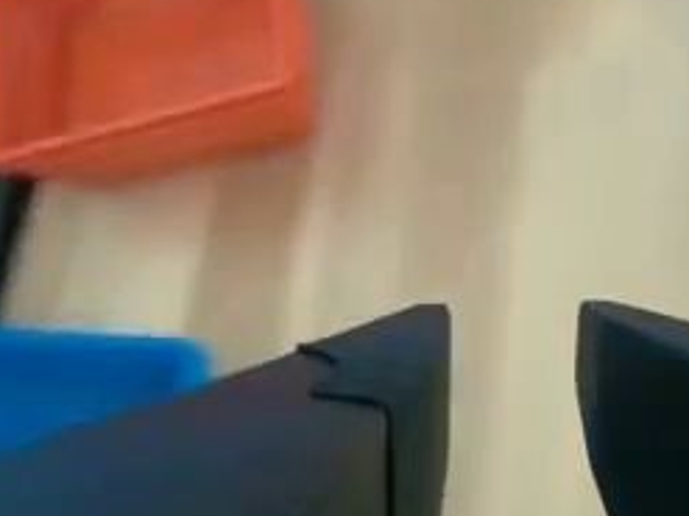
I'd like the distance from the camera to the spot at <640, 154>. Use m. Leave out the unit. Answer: 0.376
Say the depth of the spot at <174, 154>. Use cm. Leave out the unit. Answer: 42.9
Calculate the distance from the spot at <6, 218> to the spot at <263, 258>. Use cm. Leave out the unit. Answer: 14.2
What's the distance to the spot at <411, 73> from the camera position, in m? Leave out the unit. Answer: 0.428
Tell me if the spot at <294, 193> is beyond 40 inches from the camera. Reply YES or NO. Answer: NO
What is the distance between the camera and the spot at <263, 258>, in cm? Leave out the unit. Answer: 41.5
